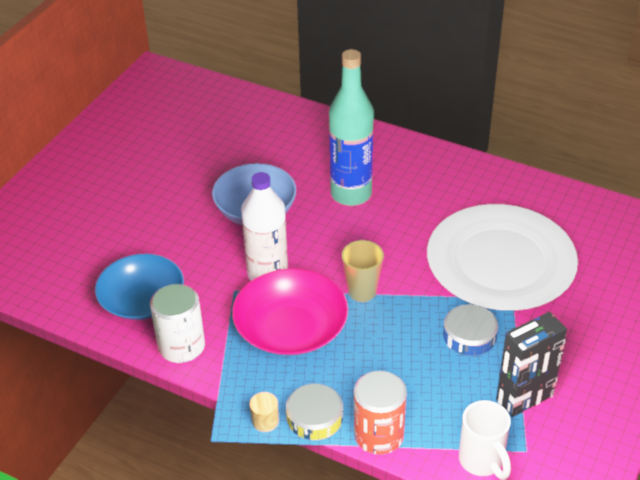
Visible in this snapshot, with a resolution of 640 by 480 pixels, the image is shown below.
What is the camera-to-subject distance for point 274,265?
6.117ft

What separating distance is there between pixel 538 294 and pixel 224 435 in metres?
0.569

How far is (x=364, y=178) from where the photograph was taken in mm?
2000

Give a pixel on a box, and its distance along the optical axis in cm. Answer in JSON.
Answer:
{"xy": [530, 363], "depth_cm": 161.7}

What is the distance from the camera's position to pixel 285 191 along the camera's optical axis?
2029mm

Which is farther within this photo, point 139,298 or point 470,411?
point 139,298

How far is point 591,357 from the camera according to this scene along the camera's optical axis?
177.4 centimetres

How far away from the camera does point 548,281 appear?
73.94 inches

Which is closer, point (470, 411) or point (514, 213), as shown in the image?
point (470, 411)

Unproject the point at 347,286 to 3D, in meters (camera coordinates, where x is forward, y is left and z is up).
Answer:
(1.862, -0.045, -0.077)

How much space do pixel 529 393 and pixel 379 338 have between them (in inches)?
10.40

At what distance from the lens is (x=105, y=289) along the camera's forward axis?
1869mm

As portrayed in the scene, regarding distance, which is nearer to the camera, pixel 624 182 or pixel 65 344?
pixel 65 344

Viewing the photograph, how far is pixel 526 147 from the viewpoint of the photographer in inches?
133.77

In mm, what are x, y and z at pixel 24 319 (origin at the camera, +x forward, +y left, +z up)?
(1852, 485, -131)

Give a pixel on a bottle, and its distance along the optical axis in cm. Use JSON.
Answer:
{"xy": [264, 228], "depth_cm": 180.1}

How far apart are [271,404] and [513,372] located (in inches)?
14.05

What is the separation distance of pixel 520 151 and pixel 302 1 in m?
0.793

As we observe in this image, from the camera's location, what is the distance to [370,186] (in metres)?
2.033
